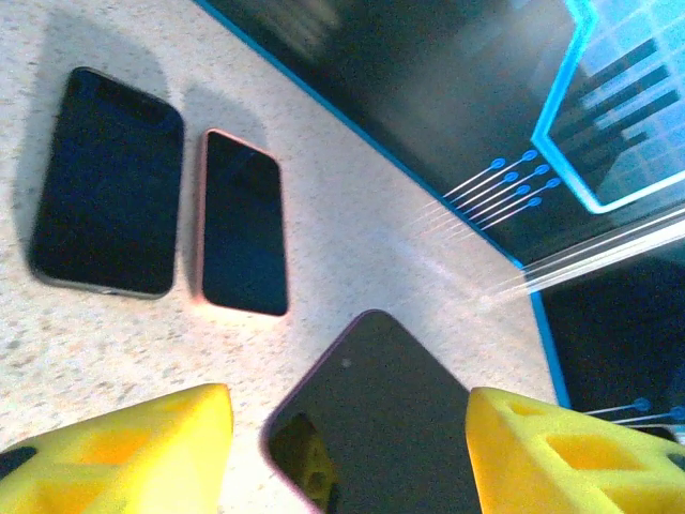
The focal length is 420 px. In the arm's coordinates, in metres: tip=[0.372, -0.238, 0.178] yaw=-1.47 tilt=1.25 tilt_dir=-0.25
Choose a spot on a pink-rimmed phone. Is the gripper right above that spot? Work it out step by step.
Pink-rimmed phone: at (244, 225)
Spot straight below the gripper: (90, 478)
Offset right in the image ≈ 0.046 m
Offset up in the image ≈ 0.172 m
Image right, in the arm's axes = (cos(yaw), sin(yaw)) = (cos(-1.47), sin(-1.47)) = (0.101, -0.995)
Image up, in the arm's axes = (-sin(yaw), cos(yaw)) = (0.995, 0.101)
Move = offset right × image right + offset up × image up = 0.046 × (0.101, -0.995) + 0.172 × (0.995, 0.101) = (0.176, -0.028) m
Goal = tip + move = (0.372, -0.238) + (0.176, -0.028) = (0.548, -0.266) m
Distance to move = √(0.176² + (-0.028)²) = 0.178 m
Lined up (within 0.02 m)? 0.178 ≥ 0.02, so no
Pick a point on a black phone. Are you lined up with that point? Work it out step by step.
Black phone: at (107, 182)
Spot straight below the gripper: (90, 478)
Offset right in the image ≈ -0.046 m (measured parallel to the ground, though from here the point appears right of the landing spot)
Offset up in the image ≈ 0.151 m
Image right, in the arm's axes = (cos(yaw), sin(yaw)) = (cos(-1.47), sin(-1.47)) = (0.101, -0.995)
Image up, in the arm's axes = (-sin(yaw), cos(yaw)) = (0.995, 0.101)
Move = offset right × image right + offset up × image up = -0.046 × (0.101, -0.995) + 0.151 × (0.995, 0.101) = (0.146, 0.061) m
Goal = tip + move = (0.372, -0.238) + (0.146, 0.061) = (0.518, -0.177) m
Distance to move = √(0.146² + 0.061²) = 0.158 m
Lined up (within 0.02 m)? 0.158 ≥ 0.02, so no
